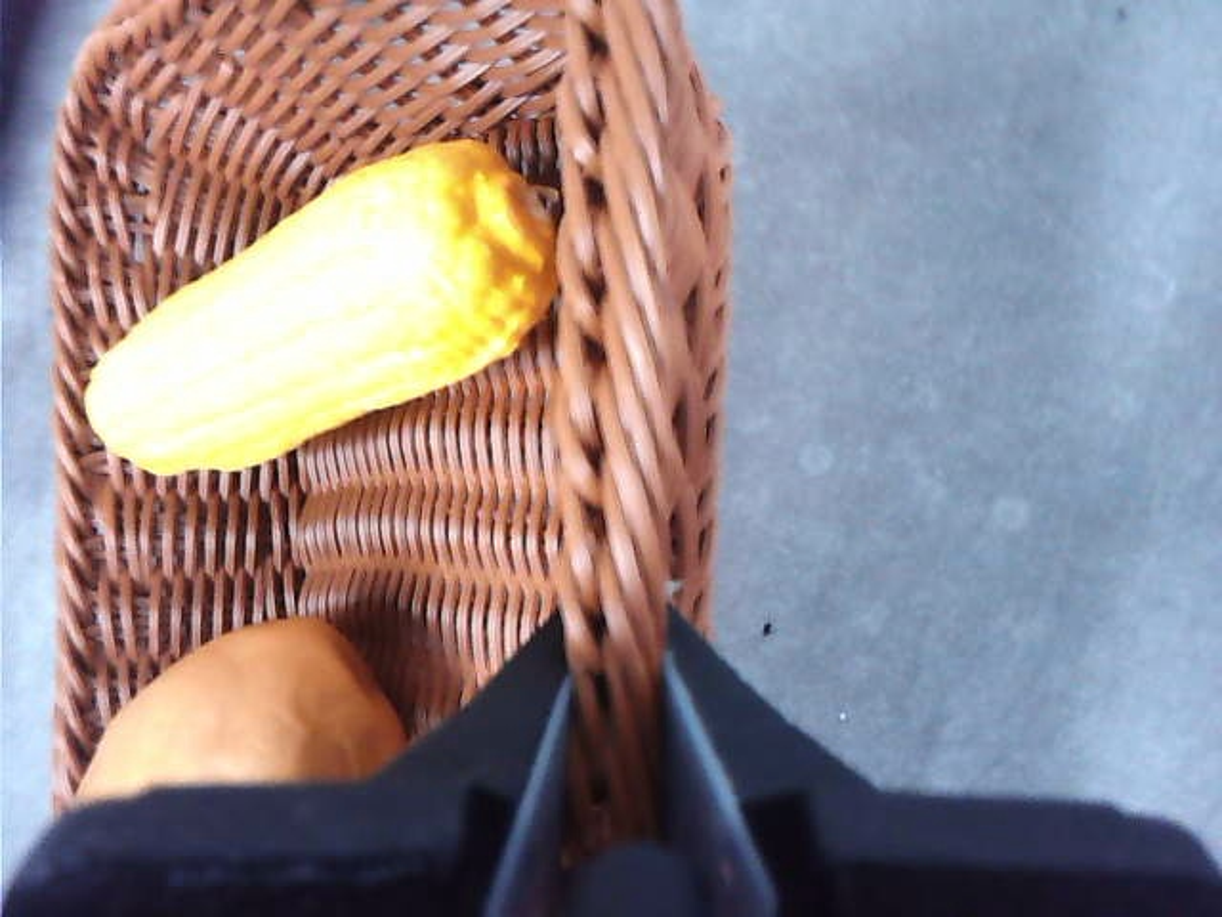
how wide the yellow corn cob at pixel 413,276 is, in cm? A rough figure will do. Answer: Around 4 cm, I'd say.
